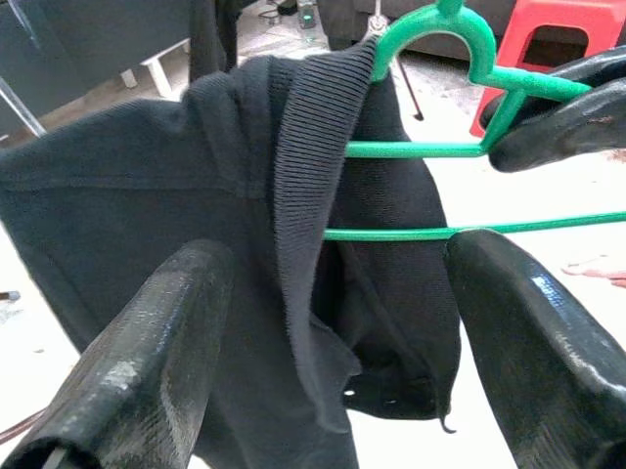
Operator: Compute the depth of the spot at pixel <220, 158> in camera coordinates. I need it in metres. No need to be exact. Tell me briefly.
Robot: Roughly 0.13 meters.
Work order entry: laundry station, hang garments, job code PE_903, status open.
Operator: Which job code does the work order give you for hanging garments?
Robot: The job code is PE_903.
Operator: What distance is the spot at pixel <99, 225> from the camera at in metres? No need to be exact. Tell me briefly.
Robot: About 0.14 meters from the camera.
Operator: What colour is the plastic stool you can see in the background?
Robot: Red
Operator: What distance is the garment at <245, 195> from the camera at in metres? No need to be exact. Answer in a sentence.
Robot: That's 0.13 meters.
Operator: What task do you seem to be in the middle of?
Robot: Handling clothing with a hanger
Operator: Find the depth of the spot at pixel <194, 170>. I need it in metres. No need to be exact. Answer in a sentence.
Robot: The spot at pixel <194, 170> sits about 0.13 meters away.
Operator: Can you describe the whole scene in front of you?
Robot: A dark polo-style garment with a ribbed collar is held up close to the camera, with a green hanger partly inside it. Black gripper fingers show at the edges of the view. Behind them are a pale floor, a red plastic stool and some dark furniture.
